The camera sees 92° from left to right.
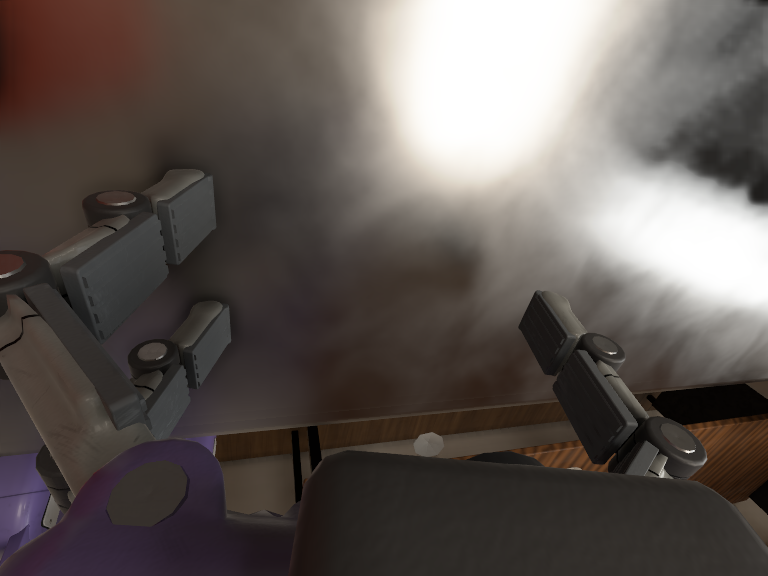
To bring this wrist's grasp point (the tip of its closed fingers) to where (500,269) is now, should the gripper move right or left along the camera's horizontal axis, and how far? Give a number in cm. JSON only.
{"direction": "right", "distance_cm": 6.1}

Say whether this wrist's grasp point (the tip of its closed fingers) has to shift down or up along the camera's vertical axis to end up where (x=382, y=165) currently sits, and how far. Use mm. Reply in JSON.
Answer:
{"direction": "up", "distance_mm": 47}

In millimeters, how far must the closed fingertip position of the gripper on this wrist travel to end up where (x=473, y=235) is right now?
53

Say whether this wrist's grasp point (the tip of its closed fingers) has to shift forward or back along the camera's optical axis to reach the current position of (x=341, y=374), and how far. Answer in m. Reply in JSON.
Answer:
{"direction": "forward", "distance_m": 0.044}

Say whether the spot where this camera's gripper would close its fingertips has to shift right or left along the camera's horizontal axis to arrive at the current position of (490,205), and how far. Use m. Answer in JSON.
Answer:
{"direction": "right", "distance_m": 0.049}

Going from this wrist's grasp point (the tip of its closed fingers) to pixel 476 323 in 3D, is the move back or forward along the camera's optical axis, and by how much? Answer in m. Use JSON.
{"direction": "forward", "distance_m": 0.050}

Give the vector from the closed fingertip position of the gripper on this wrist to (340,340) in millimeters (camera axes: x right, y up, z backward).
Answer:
(-20, -26, -31)

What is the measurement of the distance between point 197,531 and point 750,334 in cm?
39.5

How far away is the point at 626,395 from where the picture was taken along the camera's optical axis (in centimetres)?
11.1

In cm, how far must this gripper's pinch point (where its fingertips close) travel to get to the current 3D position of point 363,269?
1.7

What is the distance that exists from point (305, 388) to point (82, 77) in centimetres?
15.3

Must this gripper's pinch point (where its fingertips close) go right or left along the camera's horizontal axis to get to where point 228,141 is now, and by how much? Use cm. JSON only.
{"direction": "left", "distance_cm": 5.1}

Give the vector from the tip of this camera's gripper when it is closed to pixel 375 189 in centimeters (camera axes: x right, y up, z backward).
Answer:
(-0.2, 3.9, 0.6)

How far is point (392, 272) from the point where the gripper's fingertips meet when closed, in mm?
19

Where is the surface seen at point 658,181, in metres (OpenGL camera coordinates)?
(0.135, 0.053, -0.183)

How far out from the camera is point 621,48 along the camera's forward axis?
143mm

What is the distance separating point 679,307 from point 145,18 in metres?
0.311

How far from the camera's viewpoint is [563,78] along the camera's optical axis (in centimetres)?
14.3

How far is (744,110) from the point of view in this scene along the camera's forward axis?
0.568 feet

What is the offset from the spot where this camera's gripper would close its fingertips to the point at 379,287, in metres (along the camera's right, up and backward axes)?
(0.000, 0.000, -0.020)
